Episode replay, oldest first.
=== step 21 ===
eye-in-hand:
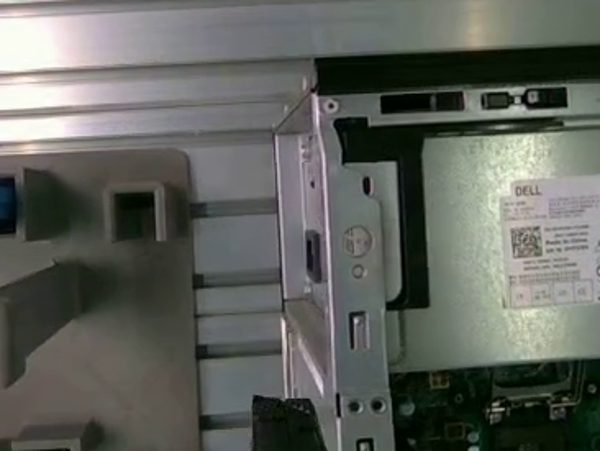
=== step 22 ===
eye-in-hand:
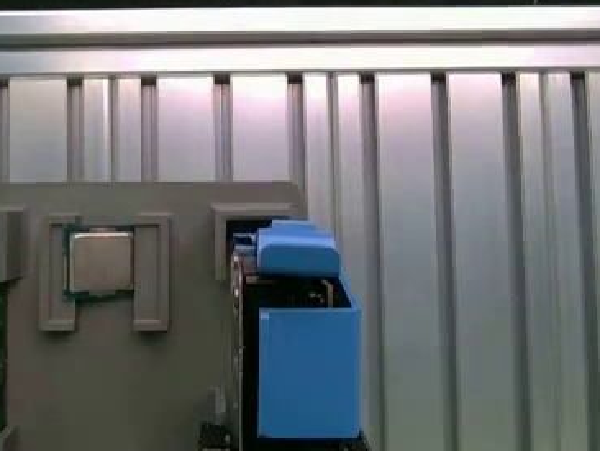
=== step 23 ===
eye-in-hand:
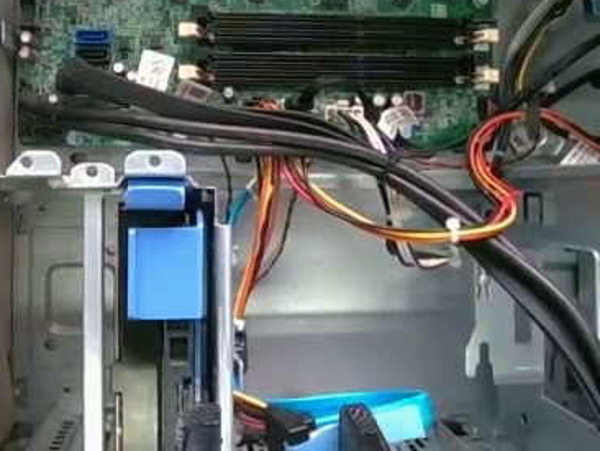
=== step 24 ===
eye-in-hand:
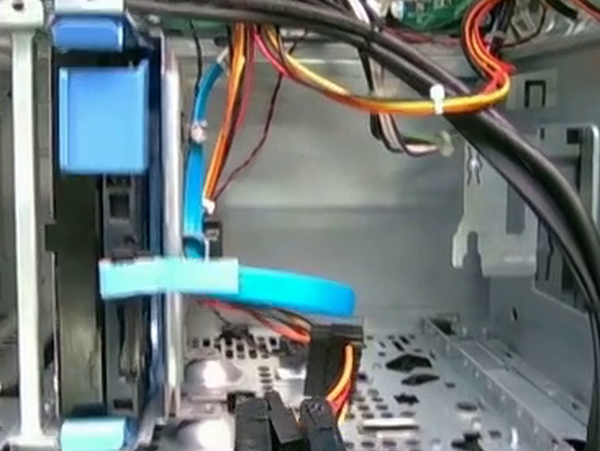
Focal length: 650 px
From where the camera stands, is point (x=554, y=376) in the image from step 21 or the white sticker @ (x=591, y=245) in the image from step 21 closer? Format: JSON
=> {"estimate": "white sticker @ (x=591, y=245) in the image from step 21"}
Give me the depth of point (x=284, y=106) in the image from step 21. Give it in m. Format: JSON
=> {"estimate_m": 0.364}
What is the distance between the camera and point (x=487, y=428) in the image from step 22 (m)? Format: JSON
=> {"estimate_m": 0.364}
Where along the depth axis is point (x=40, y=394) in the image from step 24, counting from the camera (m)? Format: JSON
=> {"estimate_m": 0.176}
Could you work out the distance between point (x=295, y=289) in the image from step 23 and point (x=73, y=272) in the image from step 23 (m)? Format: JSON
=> {"estimate_m": 0.117}
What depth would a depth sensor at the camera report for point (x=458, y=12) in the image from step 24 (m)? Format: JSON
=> {"estimate_m": 0.311}
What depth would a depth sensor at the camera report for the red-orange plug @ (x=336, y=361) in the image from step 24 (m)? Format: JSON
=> {"estimate_m": 0.199}
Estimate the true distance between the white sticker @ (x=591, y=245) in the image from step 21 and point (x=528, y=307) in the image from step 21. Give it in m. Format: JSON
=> {"estimate_m": 0.029}
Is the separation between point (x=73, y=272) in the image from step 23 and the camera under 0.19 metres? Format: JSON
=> {"estimate": false}
